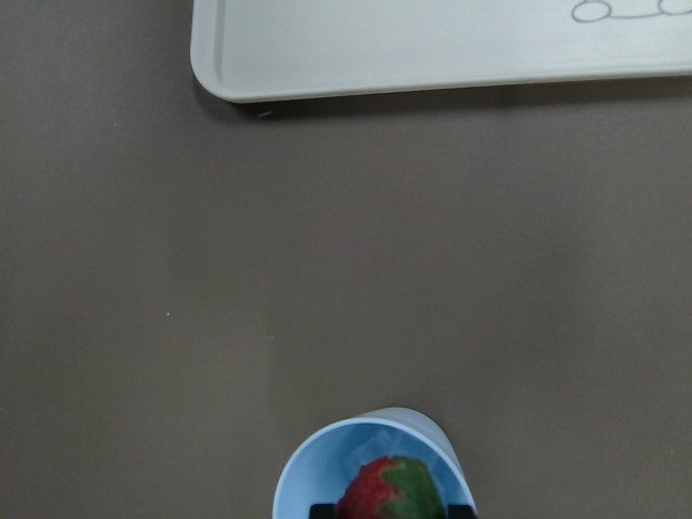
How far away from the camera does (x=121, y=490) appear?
0.296 meters

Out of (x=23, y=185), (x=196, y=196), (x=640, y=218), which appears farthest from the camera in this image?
(x=23, y=185)

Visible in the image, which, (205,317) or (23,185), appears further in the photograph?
(23,185)

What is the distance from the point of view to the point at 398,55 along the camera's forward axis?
0.934 feet

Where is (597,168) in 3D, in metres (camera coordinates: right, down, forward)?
(0.128, -0.046, 0.256)

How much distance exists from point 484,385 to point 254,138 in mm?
192

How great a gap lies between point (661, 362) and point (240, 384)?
0.218 metres

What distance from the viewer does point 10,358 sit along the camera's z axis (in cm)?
32.3

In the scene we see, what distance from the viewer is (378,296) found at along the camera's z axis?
27.4cm

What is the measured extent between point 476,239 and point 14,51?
13.52 inches

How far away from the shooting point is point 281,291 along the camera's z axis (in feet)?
0.941

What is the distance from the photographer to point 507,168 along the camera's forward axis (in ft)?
0.873

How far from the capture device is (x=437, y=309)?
0.873 ft

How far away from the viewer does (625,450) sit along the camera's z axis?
239 mm

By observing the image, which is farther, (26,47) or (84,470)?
(26,47)

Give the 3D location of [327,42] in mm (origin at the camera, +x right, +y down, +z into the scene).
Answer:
(-12, -128, 296)

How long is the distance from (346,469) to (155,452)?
0.126m

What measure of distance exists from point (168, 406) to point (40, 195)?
16.7 cm

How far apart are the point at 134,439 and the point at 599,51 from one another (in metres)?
0.339

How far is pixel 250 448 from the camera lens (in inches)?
11.06

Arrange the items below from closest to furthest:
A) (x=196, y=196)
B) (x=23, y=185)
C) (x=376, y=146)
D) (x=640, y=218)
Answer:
(x=640, y=218) < (x=376, y=146) < (x=196, y=196) < (x=23, y=185)

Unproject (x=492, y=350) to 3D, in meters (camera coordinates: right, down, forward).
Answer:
(0.075, 0.048, 0.258)

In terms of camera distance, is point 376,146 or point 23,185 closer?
point 376,146
